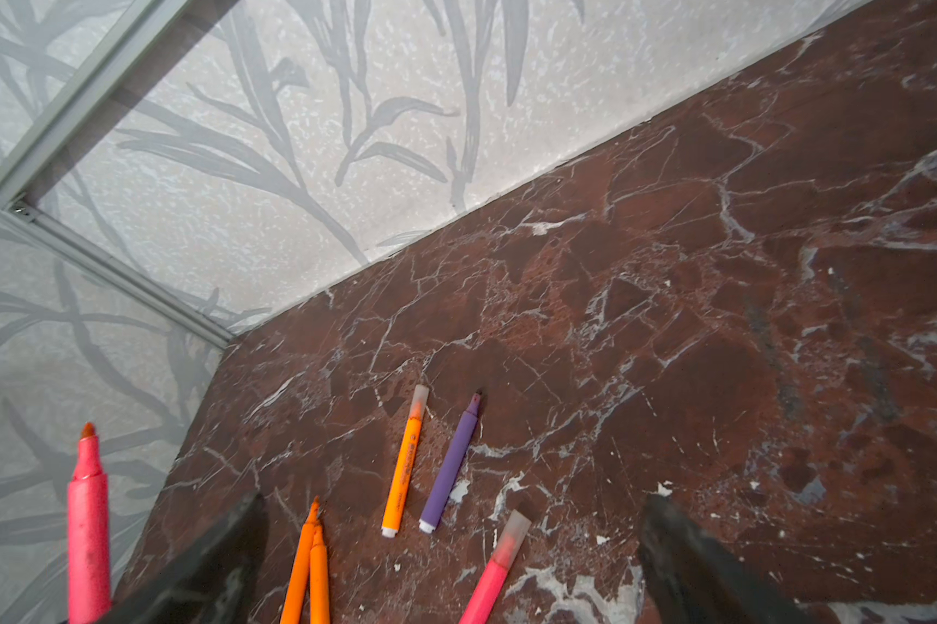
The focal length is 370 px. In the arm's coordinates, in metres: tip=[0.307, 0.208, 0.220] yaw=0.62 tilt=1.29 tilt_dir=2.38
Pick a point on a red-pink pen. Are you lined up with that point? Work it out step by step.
Red-pink pen: at (518, 532)
Where the gripper would land if lowered straight down: (634, 606)
Offset right in the image ≈ -0.065 m
Offset up in the image ≈ 0.044 m
Image right, in the arm's axes = (cos(yaw), sin(yaw)) = (cos(0.62), sin(0.62)) = (0.814, 0.581)
Image up, in the arm's axes = (-sin(yaw), cos(yaw)) = (-0.581, 0.814)
Move = offset right · image right + offset up · image up = -0.065 · (0.814, 0.581) + 0.044 · (-0.581, 0.814) = (-0.078, -0.002) m
Target = tip + move = (0.307, 0.208) + (-0.078, -0.002) = (0.229, 0.206) m
Length of the move = √((-0.078)² + (-0.002)²) = 0.078 m
Lined up (within 0.02 m)? 0.078 ≥ 0.02, so no
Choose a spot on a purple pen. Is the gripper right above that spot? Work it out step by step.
Purple pen: at (457, 452)
Where the gripper would land if lowered straight down: (634, 606)
Offset right in the image ≈ -0.113 m
Offset up in the image ≈ 0.108 m
Image right, in the arm's axes = (cos(yaw), sin(yaw)) = (cos(0.62), sin(0.62)) = (0.814, 0.581)
Image up, in the arm's axes = (-sin(yaw), cos(yaw)) = (-0.581, 0.814)
Move = offset right · image right + offset up · image up = -0.113 · (0.814, 0.581) + 0.108 · (-0.581, 0.814) = (-0.155, 0.022) m
Target = tip + move = (0.307, 0.208) + (-0.155, 0.022) = (0.152, 0.230) m
Length of the move = √((-0.155)² + 0.022²) = 0.157 m
Lined up (within 0.02 m)? 0.157 ≥ 0.02, so no
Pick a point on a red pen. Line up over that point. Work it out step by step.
Red pen: at (86, 491)
Where the gripper would land if lowered straight down: (634, 606)
Offset right in the image ≈ -0.205 m
Offset up in the image ≈ 0.036 m
Image right, in the arm's axes = (cos(yaw), sin(yaw)) = (cos(0.62), sin(0.62)) = (0.814, 0.581)
Image up, in the arm's axes = (-sin(yaw), cos(yaw)) = (-0.581, 0.814)
Move = offset right · image right + offset up · image up = -0.205 · (0.814, 0.581) + 0.036 · (-0.581, 0.814) = (-0.188, -0.090) m
Target = tip + move = (0.307, 0.208) + (-0.188, -0.090) = (0.119, 0.118) m
Length of the move = √((-0.188)² + (-0.090)²) = 0.208 m
Lined up before moving (within 0.02 m)? 0.208 ≥ 0.02, so no
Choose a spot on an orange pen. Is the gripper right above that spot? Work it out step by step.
Orange pen: at (406, 456)
Where the gripper would land if lowered straight down: (634, 606)
Offset right in the image ≈ -0.170 m
Offset up in the image ≈ 0.116 m
Image right, in the arm's axes = (cos(yaw), sin(yaw)) = (cos(0.62), sin(0.62)) = (0.814, 0.581)
Image up, in the arm's axes = (-sin(yaw), cos(yaw)) = (-0.581, 0.814)
Move = offset right · image right + offset up · image up = -0.170 · (0.814, 0.581) + 0.116 · (-0.581, 0.814) = (-0.206, -0.004) m
Target = tip + move = (0.307, 0.208) + (-0.206, -0.004) = (0.101, 0.204) m
Length of the move = √((-0.206)² + (-0.004)²) = 0.206 m
Lined up (within 0.02 m)? 0.206 ≥ 0.02, so no
